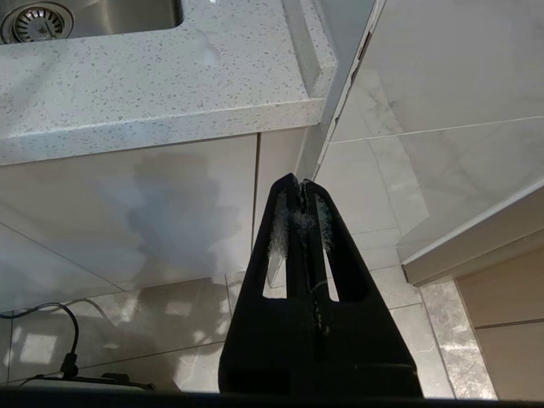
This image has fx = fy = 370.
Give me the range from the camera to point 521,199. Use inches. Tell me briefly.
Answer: Looking through the camera, point 521,199 is about 22.3 in away.
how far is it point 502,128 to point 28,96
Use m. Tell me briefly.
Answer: The real-world distance between point 502,128 and point 28,96 is approximately 0.454 m.
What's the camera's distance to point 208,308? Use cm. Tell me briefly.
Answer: Point 208,308 is at a depth of 96.6 cm.
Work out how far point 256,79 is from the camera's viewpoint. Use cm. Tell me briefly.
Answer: In camera coordinates, point 256,79 has a depth of 30.9 cm.
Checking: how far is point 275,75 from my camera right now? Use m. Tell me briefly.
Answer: The z-distance from the camera to point 275,75 is 0.312 m.
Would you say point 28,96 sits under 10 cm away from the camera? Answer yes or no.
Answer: No
